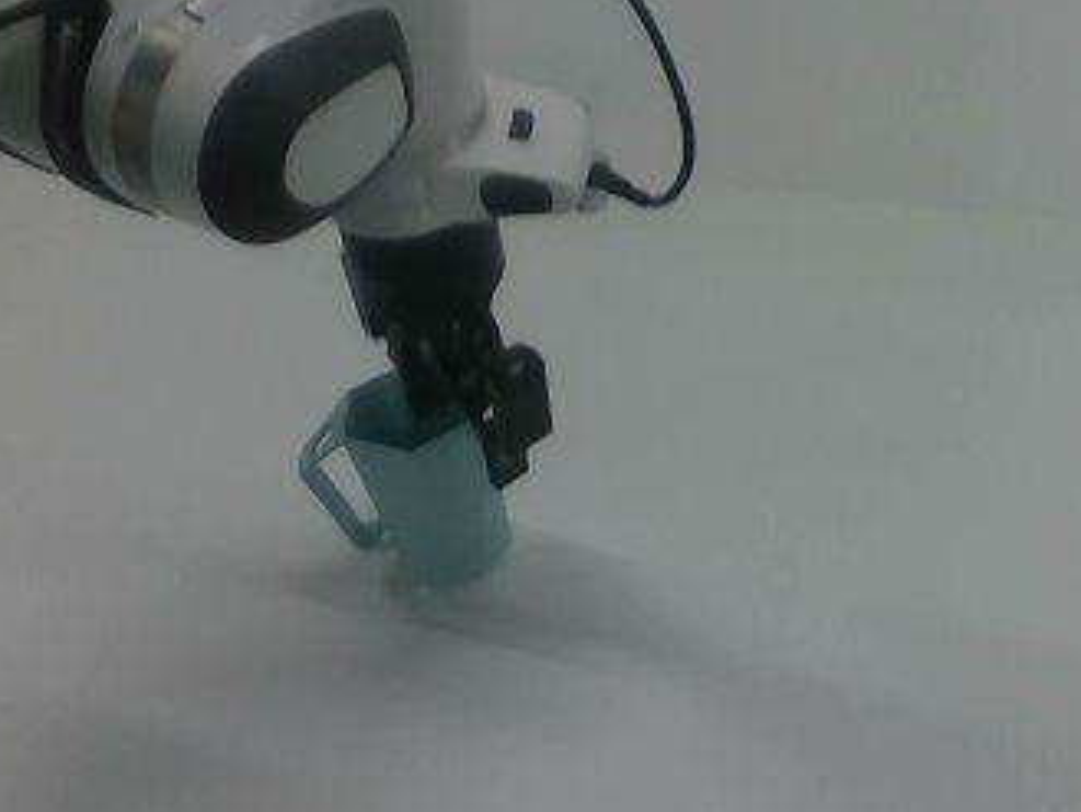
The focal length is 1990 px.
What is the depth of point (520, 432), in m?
0.970
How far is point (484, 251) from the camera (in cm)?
93.1
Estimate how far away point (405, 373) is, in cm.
103.9
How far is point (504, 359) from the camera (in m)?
0.940
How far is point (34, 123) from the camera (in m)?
0.803
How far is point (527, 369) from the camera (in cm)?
94.0
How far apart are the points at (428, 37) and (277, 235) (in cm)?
10.7
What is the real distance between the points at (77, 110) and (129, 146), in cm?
3.0
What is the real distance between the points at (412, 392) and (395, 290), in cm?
13.7
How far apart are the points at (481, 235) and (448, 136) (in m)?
0.069
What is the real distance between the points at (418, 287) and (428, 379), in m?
0.141
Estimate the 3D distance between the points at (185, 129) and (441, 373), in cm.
24.8
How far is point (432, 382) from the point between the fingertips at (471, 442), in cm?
3.9
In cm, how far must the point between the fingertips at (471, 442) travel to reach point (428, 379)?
4.1
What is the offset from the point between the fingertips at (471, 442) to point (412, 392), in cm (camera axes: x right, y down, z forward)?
-3.1, -2.6, 0.4
